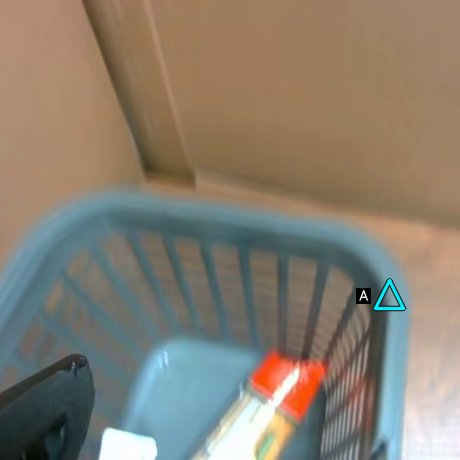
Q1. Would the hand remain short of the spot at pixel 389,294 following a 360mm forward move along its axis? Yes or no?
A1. no

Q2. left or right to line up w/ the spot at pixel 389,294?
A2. right

